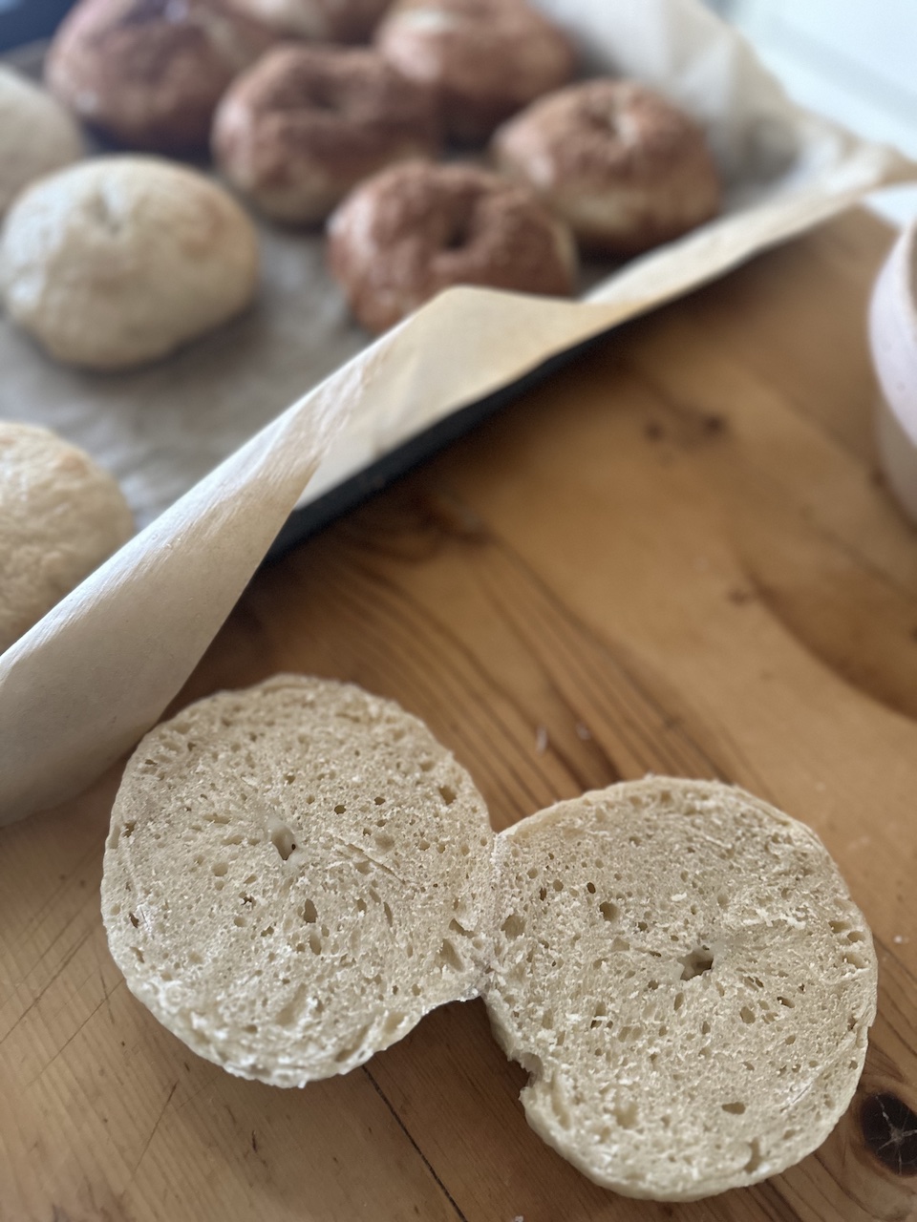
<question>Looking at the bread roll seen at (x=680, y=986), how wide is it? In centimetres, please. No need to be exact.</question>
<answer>9 centimetres.</answer>
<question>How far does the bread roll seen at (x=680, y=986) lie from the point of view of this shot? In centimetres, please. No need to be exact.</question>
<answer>31 centimetres.</answer>
